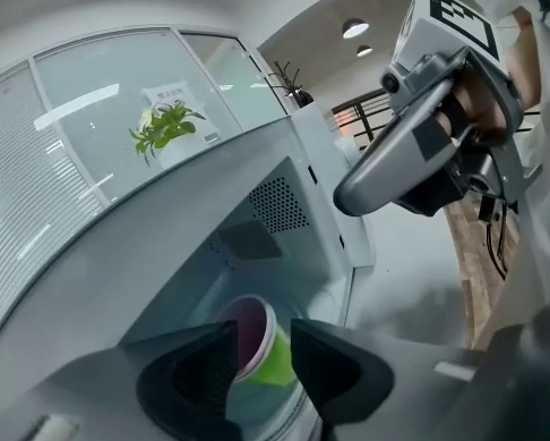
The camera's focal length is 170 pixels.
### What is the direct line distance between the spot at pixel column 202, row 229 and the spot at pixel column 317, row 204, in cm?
14 cm

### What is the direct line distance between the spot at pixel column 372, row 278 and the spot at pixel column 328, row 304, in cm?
10 cm

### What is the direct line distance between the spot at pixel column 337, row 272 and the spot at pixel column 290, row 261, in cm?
7 cm

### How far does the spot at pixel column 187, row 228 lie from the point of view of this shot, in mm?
66 mm

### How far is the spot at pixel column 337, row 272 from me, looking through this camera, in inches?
9 in

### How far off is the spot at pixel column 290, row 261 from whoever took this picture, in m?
0.25 m

